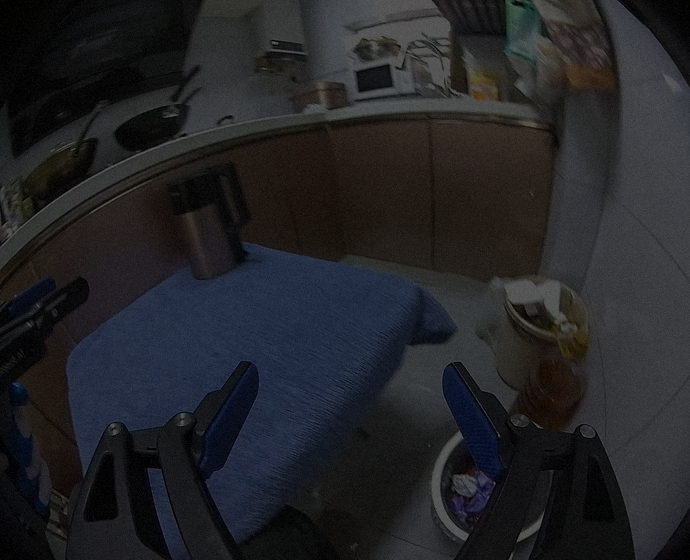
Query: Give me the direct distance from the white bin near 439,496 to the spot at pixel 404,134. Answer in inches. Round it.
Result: approx. 42 inches
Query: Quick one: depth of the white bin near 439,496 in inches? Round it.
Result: approx. 12 inches
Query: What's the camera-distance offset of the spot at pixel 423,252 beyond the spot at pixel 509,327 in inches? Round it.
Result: approx. 19 inches
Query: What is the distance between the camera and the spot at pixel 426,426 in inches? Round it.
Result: approx. 26 inches
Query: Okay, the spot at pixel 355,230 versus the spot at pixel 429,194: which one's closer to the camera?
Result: the spot at pixel 429,194
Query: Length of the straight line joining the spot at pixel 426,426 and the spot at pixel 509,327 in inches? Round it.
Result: approx. 14 inches
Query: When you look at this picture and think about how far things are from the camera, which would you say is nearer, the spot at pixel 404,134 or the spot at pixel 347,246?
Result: the spot at pixel 404,134
